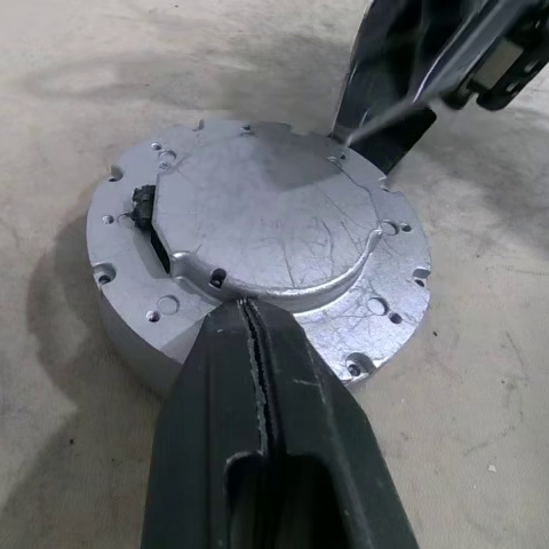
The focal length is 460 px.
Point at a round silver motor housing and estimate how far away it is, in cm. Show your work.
Position in the image: (270, 214)
Edges: (92, 262), (426, 243)
Size in the image = sqrt((426 - 92)^2 + (262 - 243)^2) = 335 px
True size: about 9.2 cm
Depth = focal length * true size / size in the image = 460 * 9.2 / 335 = 12.6 cm
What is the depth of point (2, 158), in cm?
18.2
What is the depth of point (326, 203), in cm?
12.5
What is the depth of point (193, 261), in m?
0.11
